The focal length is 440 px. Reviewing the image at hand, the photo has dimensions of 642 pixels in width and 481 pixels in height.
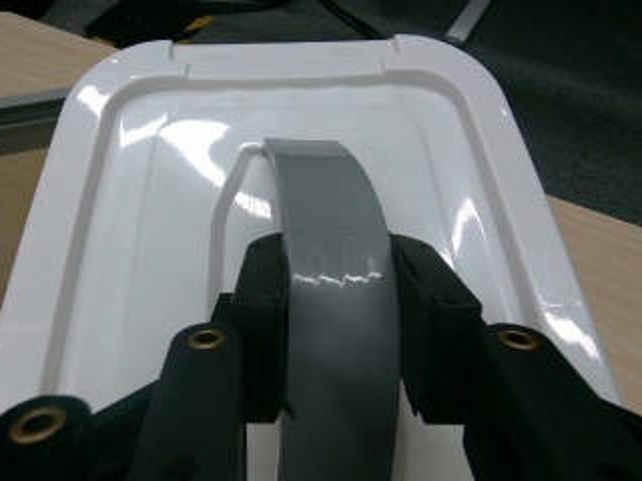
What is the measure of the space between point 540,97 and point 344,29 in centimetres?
71.0

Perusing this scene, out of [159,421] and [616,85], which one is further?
[616,85]

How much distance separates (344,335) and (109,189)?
156 mm

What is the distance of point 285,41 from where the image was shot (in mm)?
1536

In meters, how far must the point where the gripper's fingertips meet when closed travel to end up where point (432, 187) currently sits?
0.108

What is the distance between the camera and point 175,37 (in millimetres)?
1513

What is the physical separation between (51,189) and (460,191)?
181mm

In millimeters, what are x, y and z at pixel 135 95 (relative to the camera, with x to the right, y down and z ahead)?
(-95, -75, 218)

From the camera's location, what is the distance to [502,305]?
17.8 cm

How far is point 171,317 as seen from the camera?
171 millimetres

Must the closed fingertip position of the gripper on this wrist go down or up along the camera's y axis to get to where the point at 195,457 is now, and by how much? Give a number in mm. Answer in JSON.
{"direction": "down", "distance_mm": 18}

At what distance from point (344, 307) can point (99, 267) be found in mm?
133

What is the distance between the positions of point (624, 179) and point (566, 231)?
43.93 inches

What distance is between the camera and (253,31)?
1564 mm

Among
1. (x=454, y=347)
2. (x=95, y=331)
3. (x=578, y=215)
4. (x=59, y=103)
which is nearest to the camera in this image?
(x=454, y=347)

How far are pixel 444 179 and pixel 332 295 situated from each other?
0.452 feet

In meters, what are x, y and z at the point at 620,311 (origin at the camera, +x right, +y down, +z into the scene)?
(0.221, 0.053, 0.332)

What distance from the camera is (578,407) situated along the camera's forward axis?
0.057 metres

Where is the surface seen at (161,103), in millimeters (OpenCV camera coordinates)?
(-82, -70, 219)

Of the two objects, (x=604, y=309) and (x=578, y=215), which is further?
(x=578, y=215)

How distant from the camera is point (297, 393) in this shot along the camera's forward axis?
0.271ft

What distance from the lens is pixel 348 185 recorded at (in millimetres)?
116

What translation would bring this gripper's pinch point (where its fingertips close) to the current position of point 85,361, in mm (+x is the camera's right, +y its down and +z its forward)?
(-92, 39, 47)

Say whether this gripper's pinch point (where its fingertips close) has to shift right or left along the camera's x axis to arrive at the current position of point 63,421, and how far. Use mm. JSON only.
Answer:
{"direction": "left", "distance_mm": 37}

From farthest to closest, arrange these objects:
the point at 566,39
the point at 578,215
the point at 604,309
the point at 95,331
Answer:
the point at 566,39 > the point at 578,215 > the point at 604,309 > the point at 95,331

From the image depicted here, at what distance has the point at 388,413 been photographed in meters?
0.084
